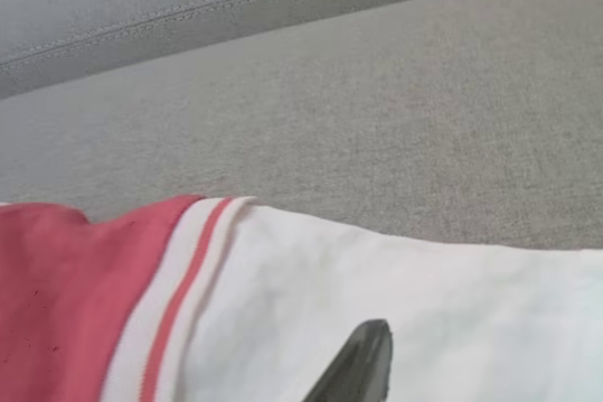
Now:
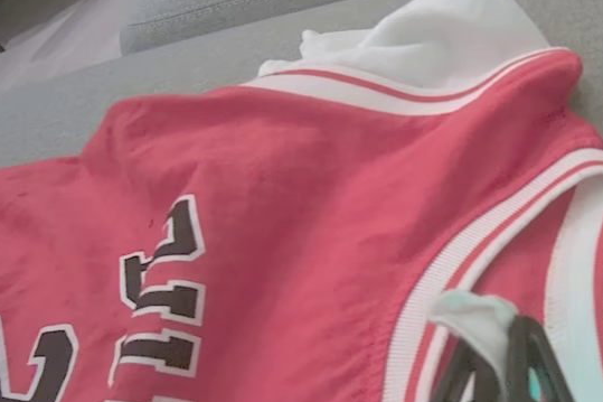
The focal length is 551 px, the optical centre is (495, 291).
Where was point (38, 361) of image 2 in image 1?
out of view
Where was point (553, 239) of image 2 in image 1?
out of view
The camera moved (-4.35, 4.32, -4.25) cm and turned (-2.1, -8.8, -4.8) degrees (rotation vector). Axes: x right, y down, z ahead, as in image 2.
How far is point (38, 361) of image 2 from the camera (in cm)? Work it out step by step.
Match in image 1: out of view, so can't triangulate
Estimated depth ≈ 18.8 cm
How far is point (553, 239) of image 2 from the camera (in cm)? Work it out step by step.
Match in image 1: out of view, so can't triangulate
Estimated depth ≈ 16.8 cm
